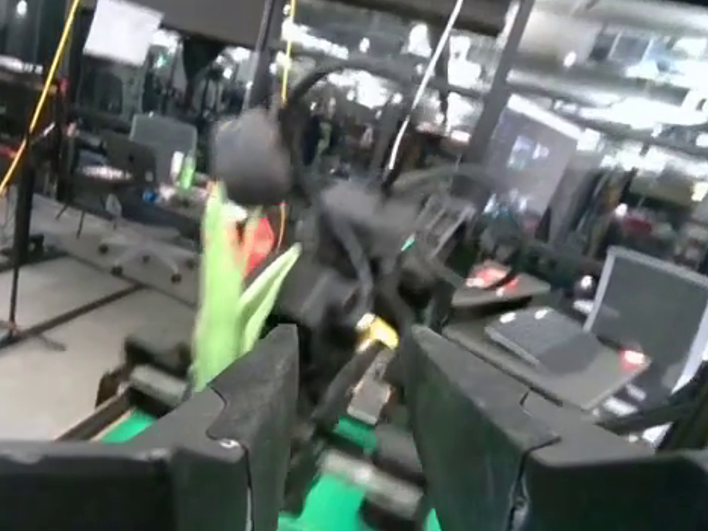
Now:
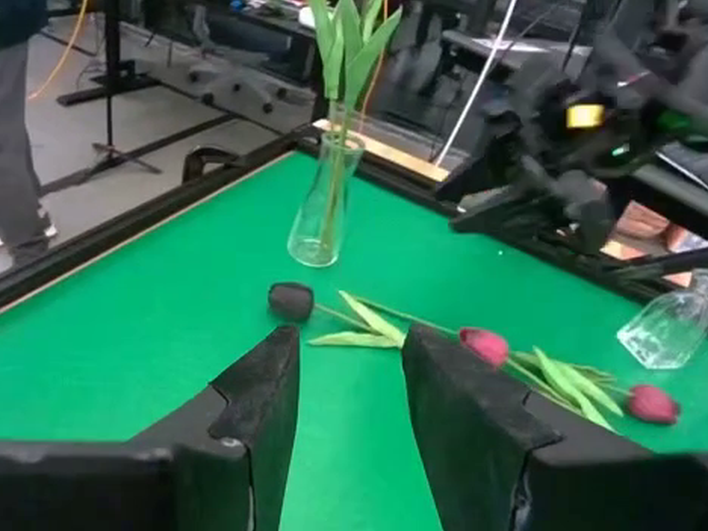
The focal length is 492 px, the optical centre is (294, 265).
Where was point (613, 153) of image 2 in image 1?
hidden
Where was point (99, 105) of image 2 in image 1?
[3, 279]
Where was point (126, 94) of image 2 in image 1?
[31, 266]
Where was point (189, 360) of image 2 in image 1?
out of view
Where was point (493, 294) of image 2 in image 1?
hidden
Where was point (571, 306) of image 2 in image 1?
hidden
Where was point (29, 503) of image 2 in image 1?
on the gripper
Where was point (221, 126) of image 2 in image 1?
[129, 296]
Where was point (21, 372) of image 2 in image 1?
out of view
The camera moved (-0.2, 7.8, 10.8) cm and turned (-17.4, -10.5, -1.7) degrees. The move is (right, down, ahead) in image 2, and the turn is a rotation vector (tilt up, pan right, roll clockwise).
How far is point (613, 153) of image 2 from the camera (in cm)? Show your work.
In image 1: hidden, so can't triangulate
Depth by eye ≈ 36.7 cm
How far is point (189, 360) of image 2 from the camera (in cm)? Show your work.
In image 1: out of view, so can't triangulate
Depth by eye ≈ 41.5 cm
